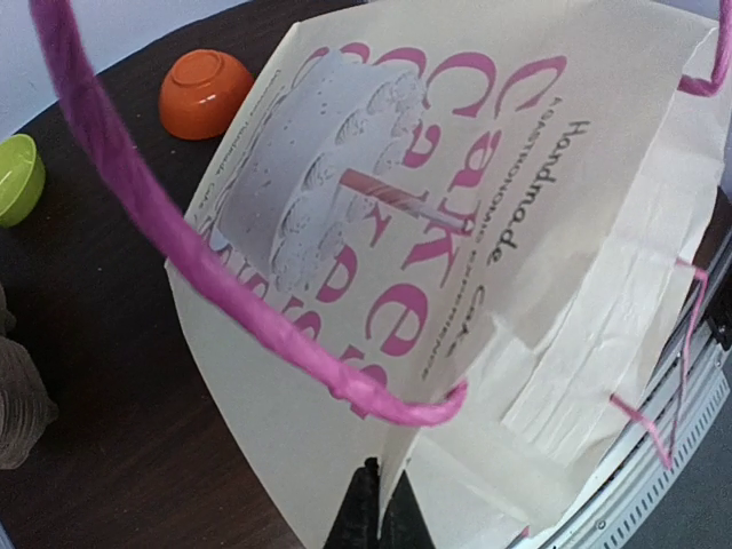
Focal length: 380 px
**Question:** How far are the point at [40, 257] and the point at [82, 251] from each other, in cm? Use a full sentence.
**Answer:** The actual distance between the point at [40, 257] and the point at [82, 251] is close to 6.2cm.

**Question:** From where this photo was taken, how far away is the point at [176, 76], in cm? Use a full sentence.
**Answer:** The depth of the point at [176, 76] is 32.2cm.

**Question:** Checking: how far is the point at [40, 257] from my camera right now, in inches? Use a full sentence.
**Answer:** From the lens, the point at [40, 257] is about 12.0in away.

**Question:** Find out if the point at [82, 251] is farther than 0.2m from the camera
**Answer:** yes

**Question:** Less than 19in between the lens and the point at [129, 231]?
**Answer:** yes

